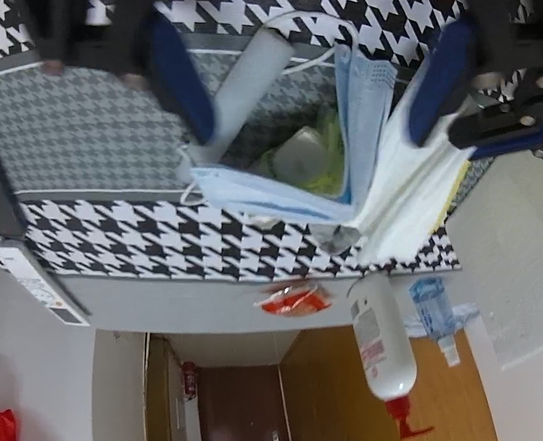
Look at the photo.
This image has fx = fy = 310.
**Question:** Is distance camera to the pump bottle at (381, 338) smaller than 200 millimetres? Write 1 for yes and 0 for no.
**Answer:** 0

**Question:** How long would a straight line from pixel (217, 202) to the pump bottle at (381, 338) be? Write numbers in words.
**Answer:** two hundred twenty-nine millimetres

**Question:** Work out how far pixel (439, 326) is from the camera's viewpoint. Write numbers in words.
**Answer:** three hundred forty-five millimetres

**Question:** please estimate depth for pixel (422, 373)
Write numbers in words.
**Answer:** one thousand two hundred twenty-eight millimetres

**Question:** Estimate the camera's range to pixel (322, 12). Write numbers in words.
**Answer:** one hundred twenty-seven millimetres

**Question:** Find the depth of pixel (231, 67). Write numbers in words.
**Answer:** one hundred forty-nine millimetres

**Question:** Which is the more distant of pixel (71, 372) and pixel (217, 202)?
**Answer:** pixel (71, 372)

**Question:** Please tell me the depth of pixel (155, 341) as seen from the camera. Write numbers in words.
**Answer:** two thousand four hundred sixty-three millimetres

